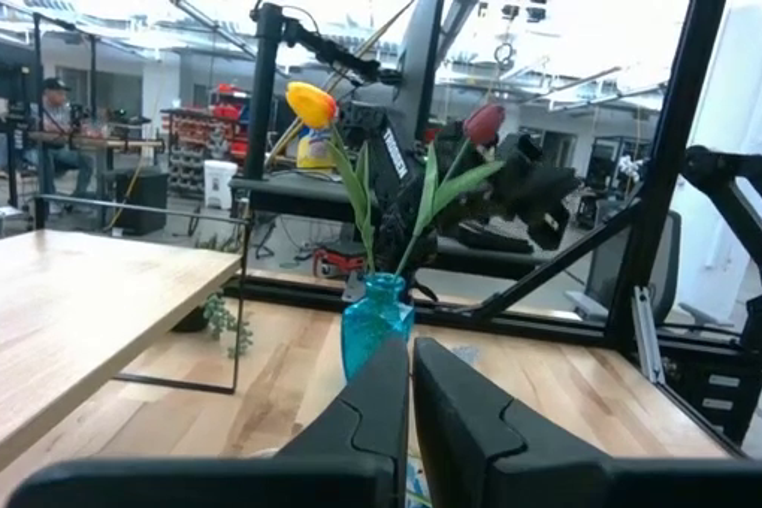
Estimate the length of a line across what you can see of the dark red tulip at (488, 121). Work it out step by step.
True span ≈ 5.5 cm
Edges: (470, 140), (503, 107)
Span in the image = √((503 − 470)² + (140 − 107)²) = 47 px
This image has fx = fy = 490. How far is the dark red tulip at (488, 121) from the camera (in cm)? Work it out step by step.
Distance = focal length × true span ÷ span in the image = 490 × 5.5 ÷ 47 = 57.3 cm
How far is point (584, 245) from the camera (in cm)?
70.8
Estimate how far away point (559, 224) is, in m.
0.585
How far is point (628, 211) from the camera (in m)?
0.696
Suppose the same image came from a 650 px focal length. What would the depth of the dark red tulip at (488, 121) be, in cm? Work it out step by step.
Distance = focal length × true span ÷ span in the image = 650 × 5.5 ÷ 47 = 76.1 cm
